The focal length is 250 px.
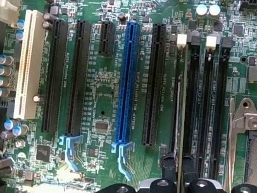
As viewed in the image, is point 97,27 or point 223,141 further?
point 97,27

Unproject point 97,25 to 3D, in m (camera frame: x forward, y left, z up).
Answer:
(0.203, 0.024, 0.057)

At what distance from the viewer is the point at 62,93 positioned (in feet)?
0.678

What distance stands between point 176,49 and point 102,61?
59 millimetres

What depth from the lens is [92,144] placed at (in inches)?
7.87

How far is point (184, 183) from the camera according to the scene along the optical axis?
12.0 cm

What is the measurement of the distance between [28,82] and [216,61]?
0.143 metres

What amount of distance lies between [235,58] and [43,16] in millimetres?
152

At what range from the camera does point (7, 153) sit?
21.9cm

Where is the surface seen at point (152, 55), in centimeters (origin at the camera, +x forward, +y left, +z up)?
(18.1, -1.7, 3.0)

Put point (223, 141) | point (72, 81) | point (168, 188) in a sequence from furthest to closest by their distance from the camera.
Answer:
point (72, 81), point (223, 141), point (168, 188)

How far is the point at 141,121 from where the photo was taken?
190 mm

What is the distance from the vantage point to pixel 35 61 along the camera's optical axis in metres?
0.206

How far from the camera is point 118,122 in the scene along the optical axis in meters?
0.185

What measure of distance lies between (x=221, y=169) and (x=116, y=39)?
126mm

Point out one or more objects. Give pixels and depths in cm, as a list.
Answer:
- ram (179, 105): 18.1 cm

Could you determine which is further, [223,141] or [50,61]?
[50,61]

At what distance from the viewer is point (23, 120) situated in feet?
0.710
